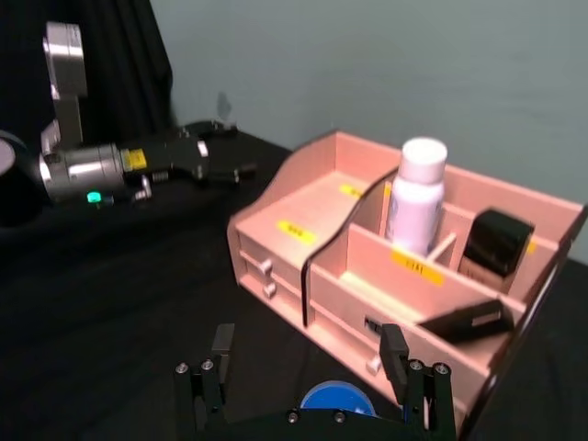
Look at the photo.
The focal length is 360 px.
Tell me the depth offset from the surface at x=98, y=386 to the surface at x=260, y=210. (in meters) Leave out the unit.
0.080

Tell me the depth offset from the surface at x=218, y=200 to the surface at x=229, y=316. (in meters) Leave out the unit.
-0.202

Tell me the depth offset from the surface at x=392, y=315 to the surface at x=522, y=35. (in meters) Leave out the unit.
0.122

